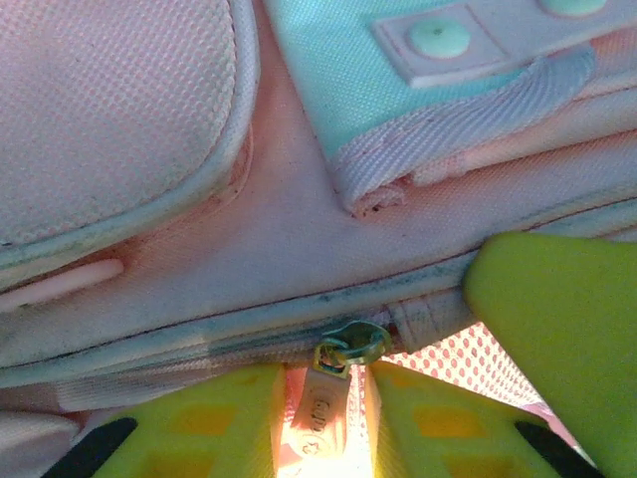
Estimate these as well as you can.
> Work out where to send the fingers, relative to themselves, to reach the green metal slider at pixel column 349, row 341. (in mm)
right by 6 millimetres; up by 14 millimetres; back by 2 millimetres
